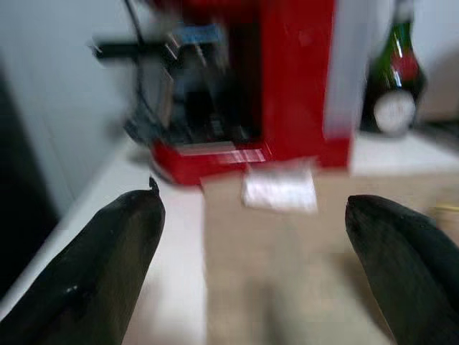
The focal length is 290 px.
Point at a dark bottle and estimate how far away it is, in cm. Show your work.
Pixel: (396, 83)
Edges: (372, 62), (421, 71)
Apparent size = √((421 − 372)² + (71 − 62)²) = 50 px
Actual size ≈ 7.0 cm
Depth = focal length × actual size ÷ apparent size = 290 × 7.0 ÷ 50 = 40.6 cm
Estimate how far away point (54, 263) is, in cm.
6.2
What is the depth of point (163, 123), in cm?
32.3
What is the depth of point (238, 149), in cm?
32.9
